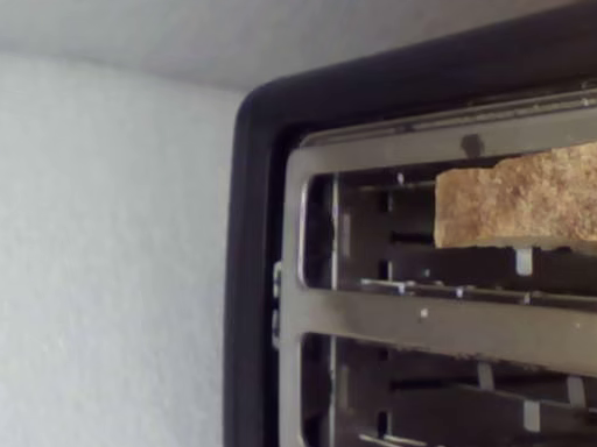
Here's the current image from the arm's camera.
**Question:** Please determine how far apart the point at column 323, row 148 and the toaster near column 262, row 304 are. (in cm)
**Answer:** Approx. 8.6 cm.

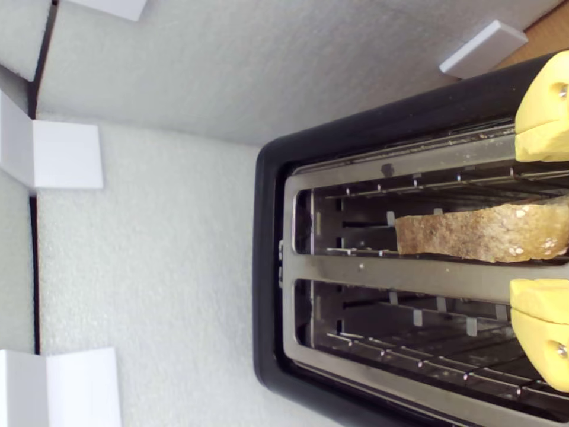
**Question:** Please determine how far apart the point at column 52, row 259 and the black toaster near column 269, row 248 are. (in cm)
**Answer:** Approx. 20.1 cm.

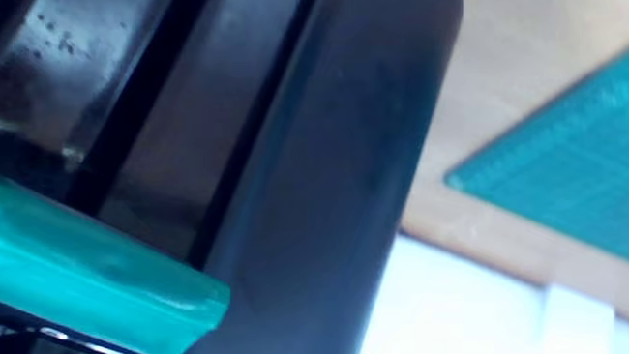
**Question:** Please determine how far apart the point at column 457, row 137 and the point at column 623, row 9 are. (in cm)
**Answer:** Approx. 18.3 cm.

